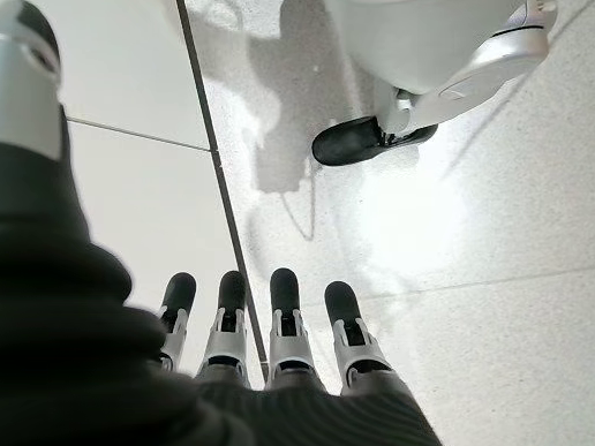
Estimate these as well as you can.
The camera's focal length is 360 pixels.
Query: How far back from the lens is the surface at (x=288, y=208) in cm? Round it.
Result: around 62 cm
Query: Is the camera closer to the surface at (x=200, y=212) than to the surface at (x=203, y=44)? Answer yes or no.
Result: yes
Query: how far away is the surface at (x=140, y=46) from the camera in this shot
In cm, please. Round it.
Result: around 37 cm
